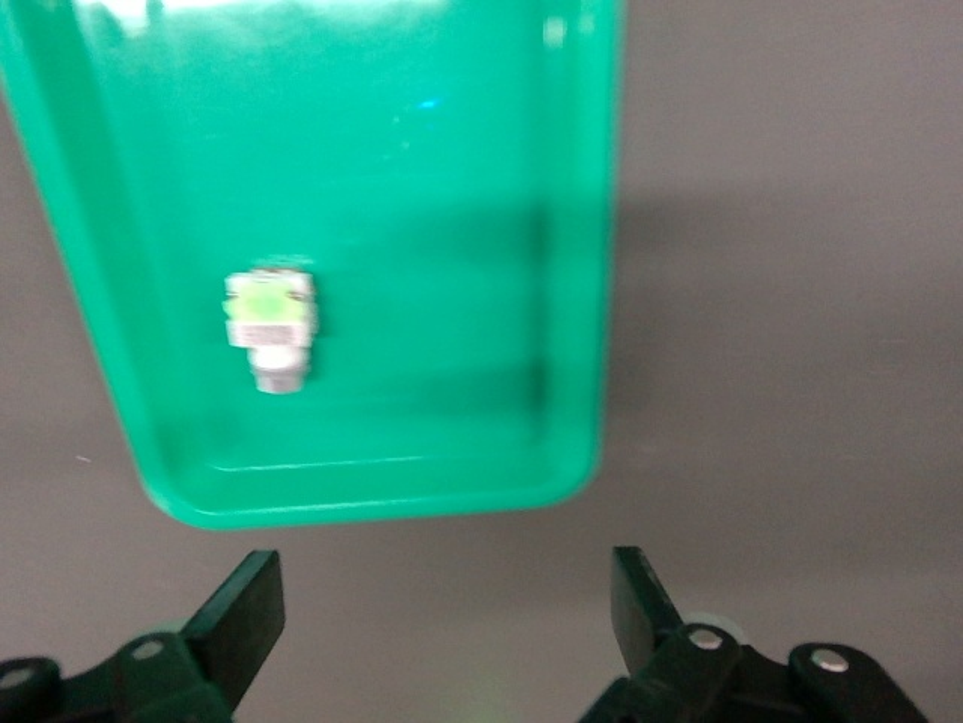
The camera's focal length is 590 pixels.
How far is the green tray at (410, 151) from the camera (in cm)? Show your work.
Physical span ≈ 26.7 cm
Edges: (66, 264), (610, 264)
Span in pixels = 610 - 66 = 544 px
Distance = focal length * physical span / span in pixels = 590 * 26.7 / 544 = 29.0 cm
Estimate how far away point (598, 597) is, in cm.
44.2
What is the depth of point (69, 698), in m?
0.100
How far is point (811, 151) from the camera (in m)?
0.310
